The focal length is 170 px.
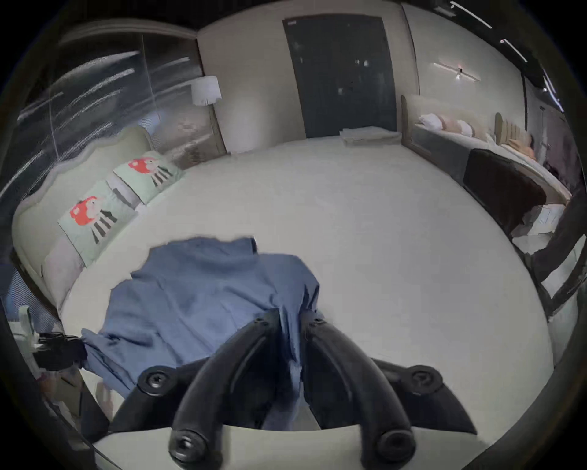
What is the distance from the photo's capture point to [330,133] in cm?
232.4

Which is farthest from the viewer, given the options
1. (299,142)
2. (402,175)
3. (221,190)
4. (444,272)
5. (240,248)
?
(299,142)

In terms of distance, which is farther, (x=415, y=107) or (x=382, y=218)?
(x=415, y=107)

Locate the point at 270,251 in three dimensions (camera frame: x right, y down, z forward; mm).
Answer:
(-40, 28, 304)

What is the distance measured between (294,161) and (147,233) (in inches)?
25.33

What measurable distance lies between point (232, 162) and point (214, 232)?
745mm

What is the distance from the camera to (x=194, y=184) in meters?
0.773

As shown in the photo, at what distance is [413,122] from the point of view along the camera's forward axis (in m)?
1.734

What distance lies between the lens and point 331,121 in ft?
7.238

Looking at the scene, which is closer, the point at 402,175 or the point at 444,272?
the point at 444,272

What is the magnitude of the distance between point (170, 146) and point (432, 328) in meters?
2.402

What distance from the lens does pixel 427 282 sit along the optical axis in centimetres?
19.7

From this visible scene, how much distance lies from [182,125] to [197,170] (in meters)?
1.277

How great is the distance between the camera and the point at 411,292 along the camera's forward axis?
0.195 meters

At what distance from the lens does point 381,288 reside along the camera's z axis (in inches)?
8.38

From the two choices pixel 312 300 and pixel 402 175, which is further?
pixel 402 175

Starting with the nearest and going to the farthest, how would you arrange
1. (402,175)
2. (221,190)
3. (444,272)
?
(444,272)
(402,175)
(221,190)

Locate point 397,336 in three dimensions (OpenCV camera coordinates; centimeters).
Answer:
(12.3, 11.8, 15.9)

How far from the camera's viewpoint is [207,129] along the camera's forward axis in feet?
6.724

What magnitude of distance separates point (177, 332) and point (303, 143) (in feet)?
3.576

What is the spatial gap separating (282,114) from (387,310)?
2781mm

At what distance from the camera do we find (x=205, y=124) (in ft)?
6.588

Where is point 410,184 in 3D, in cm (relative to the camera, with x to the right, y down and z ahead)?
(32.7, -14.4, 40.2)
